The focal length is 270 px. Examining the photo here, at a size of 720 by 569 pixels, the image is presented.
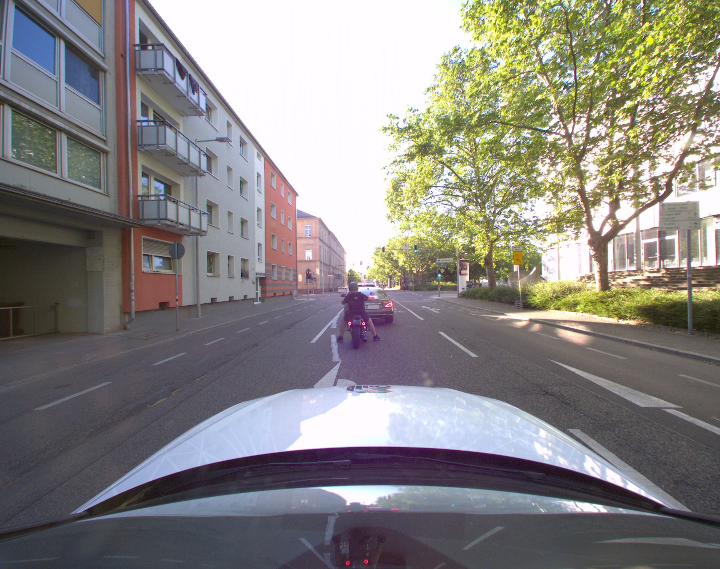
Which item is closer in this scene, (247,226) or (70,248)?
(70,248)

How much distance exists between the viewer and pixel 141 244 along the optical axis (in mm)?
10135

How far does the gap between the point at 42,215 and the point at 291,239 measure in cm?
2273

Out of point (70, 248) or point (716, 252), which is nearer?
point (70, 248)

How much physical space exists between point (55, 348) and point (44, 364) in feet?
5.66

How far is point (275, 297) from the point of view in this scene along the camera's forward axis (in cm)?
2472

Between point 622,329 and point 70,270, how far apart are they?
17.8m

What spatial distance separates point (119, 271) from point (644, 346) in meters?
15.8

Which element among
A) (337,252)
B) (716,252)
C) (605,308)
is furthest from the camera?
(337,252)

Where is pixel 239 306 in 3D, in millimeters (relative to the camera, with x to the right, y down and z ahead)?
(-8425, 1596, 18148)

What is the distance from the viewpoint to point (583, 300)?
11136 millimetres

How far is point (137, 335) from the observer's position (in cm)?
894

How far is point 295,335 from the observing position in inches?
333

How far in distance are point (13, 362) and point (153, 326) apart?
4.69m

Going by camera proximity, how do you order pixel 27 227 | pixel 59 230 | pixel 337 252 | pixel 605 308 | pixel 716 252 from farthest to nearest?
1. pixel 337 252
2. pixel 716 252
3. pixel 605 308
4. pixel 59 230
5. pixel 27 227

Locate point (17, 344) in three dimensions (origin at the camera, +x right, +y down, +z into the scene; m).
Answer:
(-9.25, 1.63, 7.16)

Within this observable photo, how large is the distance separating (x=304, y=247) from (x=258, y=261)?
28310mm

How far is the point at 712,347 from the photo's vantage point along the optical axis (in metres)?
5.90

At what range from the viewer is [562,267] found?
82.9 feet

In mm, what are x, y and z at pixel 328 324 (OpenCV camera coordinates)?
(-1435, 1613, 10501)

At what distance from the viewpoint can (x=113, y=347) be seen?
24.0 feet

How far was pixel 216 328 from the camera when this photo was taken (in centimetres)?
1079
